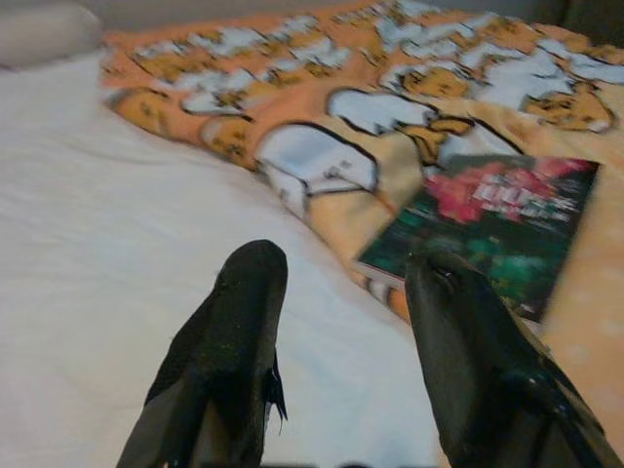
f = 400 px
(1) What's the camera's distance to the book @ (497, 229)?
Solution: 0.324 m
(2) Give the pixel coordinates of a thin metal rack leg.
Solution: I don't see a thin metal rack leg.
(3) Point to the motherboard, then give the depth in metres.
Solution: I don't see any motherboard in this image.
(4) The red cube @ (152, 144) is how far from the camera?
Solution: This image doesn't seem to have a red cube in it.
